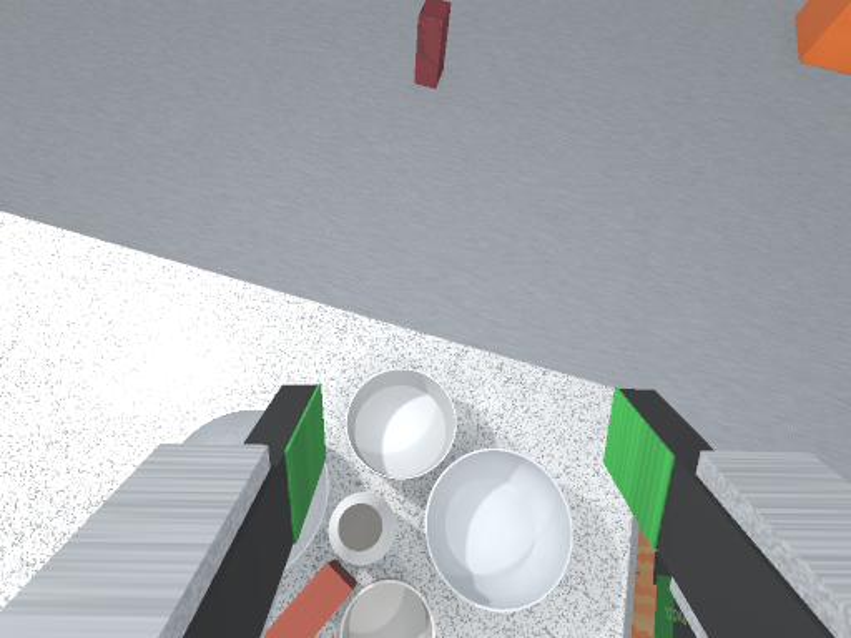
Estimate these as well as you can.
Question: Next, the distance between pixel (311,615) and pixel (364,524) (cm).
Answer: about 8.1 centimeters

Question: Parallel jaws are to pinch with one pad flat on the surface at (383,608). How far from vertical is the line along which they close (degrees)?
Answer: about 0 degrees

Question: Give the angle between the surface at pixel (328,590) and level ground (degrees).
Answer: about 0 degrees

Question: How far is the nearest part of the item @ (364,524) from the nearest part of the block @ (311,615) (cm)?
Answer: about 0.9 centimeters

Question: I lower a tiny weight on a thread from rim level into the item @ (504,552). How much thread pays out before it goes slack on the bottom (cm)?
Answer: about 3.5 centimeters

